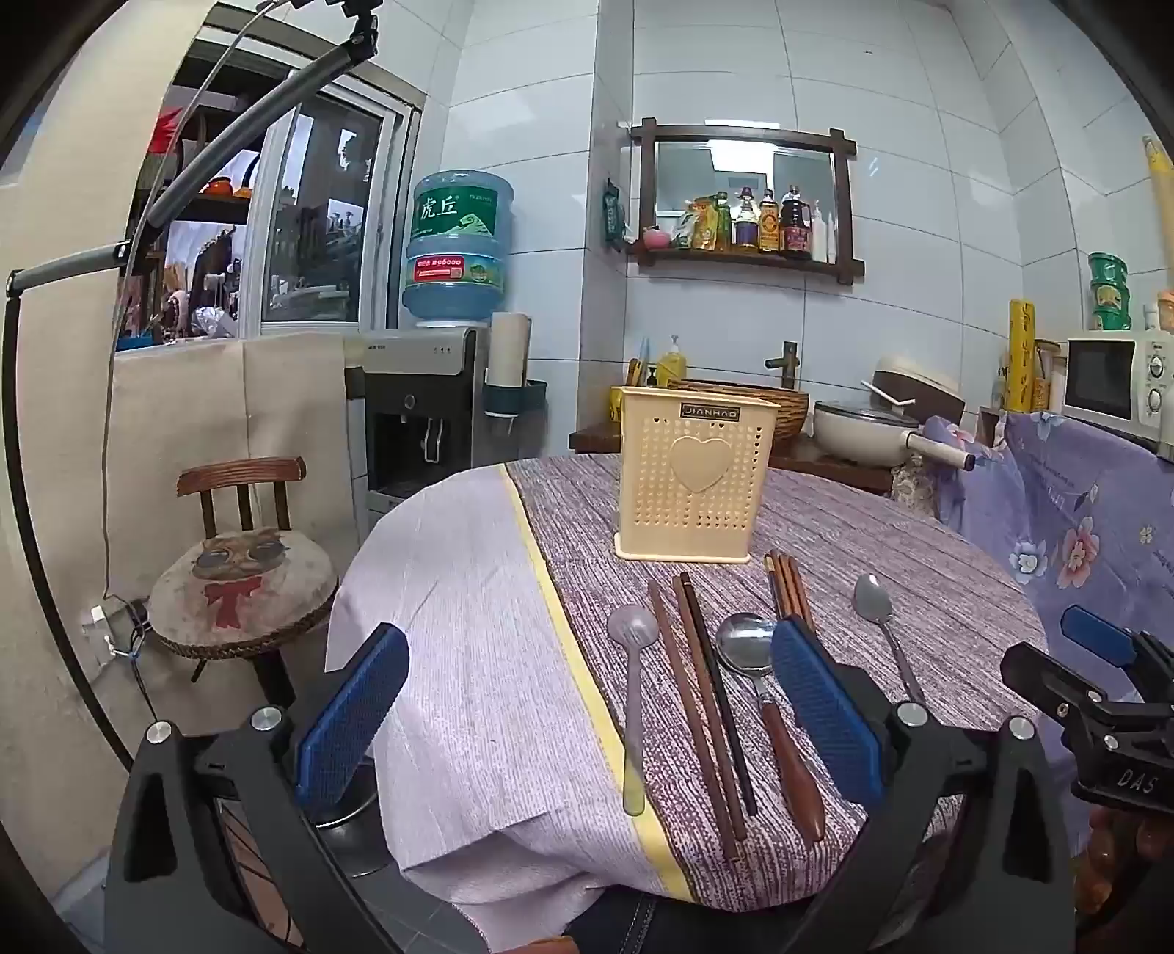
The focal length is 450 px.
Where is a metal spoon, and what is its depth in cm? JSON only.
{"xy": [870, 601], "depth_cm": 31.6}
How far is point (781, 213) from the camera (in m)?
1.084
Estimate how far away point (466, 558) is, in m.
0.399
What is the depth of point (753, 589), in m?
0.366
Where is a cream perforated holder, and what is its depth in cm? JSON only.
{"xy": [695, 452], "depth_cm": 38.3}
